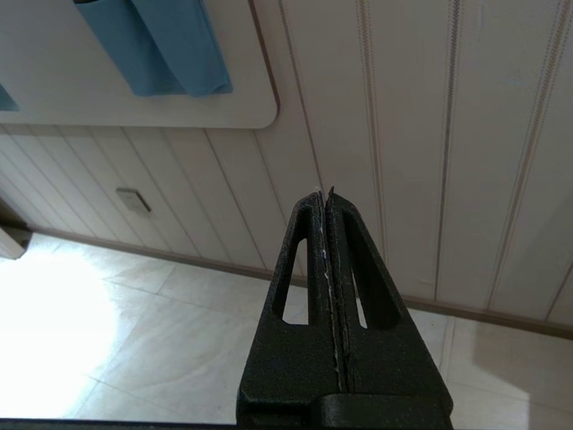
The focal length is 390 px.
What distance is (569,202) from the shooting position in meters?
0.574

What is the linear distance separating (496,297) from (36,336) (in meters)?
1.393

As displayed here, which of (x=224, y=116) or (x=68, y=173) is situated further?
(x=68, y=173)

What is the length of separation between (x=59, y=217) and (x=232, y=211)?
80.3cm

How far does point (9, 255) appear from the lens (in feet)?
5.210

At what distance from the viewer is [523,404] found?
0.835 m

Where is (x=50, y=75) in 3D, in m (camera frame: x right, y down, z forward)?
(-0.496, -0.293, 0.813)

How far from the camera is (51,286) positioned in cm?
142.8

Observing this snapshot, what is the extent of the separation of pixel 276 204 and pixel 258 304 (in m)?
0.419

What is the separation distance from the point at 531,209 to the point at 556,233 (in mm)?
66

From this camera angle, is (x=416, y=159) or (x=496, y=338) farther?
(x=496, y=338)

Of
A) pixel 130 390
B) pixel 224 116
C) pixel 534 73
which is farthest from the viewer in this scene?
pixel 130 390

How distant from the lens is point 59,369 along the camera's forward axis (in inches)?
46.79

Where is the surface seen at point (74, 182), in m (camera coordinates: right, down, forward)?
(-0.627, -0.096, 1.142)

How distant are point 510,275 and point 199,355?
0.827 m

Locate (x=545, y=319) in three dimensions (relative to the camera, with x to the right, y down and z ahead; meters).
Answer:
(0.539, 0.217, 0.792)

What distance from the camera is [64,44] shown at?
0.731 metres

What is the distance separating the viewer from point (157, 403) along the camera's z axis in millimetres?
1045

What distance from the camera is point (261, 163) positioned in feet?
2.554

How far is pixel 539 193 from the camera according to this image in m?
0.584

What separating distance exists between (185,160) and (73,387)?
0.800 meters

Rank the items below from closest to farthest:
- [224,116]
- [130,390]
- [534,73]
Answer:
1. [534,73]
2. [224,116]
3. [130,390]

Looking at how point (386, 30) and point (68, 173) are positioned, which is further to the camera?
point (68, 173)
